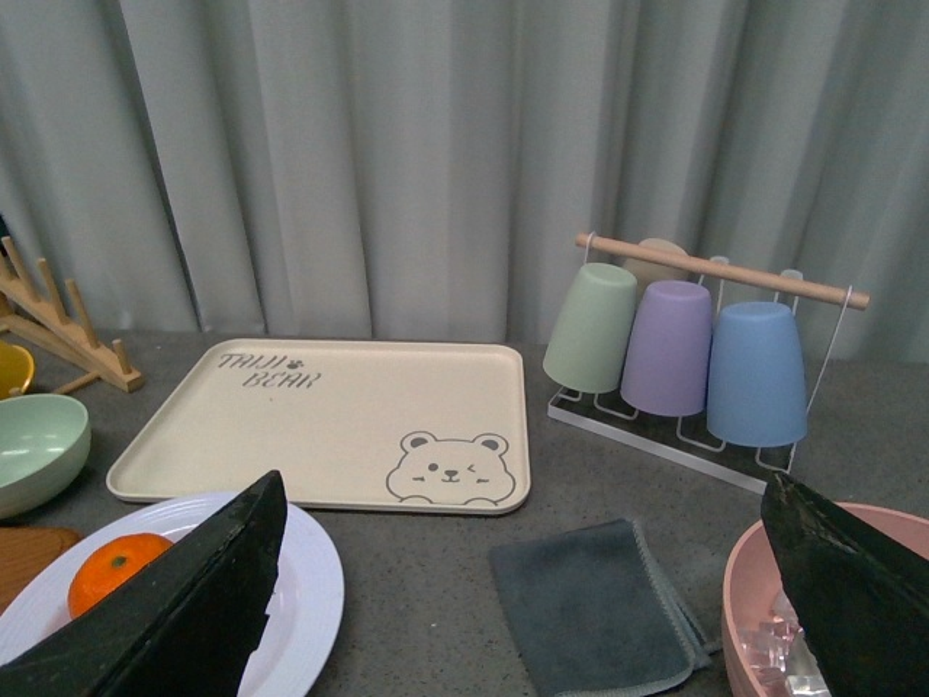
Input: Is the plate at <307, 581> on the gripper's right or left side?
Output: Left.
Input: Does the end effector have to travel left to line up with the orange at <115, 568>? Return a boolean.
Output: True
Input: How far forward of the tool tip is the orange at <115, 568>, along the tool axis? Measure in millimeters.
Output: 166 millimeters.
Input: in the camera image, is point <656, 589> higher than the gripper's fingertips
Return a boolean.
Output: False.
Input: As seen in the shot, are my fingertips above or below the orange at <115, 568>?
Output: Above.
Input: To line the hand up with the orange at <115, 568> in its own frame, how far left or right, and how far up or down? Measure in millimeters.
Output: Left: 227 millimeters / down: 224 millimeters.
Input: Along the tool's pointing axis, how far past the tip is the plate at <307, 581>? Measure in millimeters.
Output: 188 millimeters.
